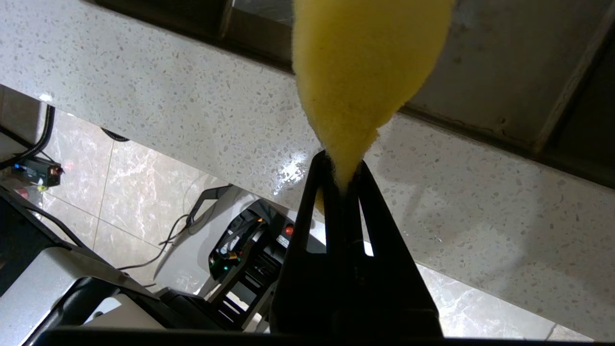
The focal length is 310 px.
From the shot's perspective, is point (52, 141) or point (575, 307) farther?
point (52, 141)

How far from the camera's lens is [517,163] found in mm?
218

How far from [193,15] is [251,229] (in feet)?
2.345

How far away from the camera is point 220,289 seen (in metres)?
0.868

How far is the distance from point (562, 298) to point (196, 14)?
19.85 inches

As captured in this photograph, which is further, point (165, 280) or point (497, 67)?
point (165, 280)

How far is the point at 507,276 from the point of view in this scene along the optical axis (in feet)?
0.762

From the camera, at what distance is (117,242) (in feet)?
4.716

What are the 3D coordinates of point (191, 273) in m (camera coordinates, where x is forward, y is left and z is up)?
(1.056, 0.404, -0.332)

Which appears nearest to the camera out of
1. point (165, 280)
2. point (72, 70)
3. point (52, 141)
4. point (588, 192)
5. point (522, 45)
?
point (588, 192)

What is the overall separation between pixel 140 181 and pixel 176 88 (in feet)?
4.114

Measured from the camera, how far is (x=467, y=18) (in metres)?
0.382

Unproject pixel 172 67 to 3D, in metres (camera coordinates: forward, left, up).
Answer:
(0.262, 0.117, 0.093)

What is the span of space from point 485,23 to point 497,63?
0.051 metres

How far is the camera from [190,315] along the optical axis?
442mm

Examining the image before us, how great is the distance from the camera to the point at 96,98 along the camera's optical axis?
283 mm

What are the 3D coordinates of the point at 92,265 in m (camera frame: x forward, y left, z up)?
(0.360, 0.256, -0.104)

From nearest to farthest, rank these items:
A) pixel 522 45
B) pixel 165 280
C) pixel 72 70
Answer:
1. pixel 72 70
2. pixel 522 45
3. pixel 165 280

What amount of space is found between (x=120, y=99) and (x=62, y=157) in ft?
4.826

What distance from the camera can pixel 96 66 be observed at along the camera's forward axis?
0.912 feet

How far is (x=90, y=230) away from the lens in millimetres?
1455

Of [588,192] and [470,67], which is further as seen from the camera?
[470,67]

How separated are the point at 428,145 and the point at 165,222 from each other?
136.4 cm
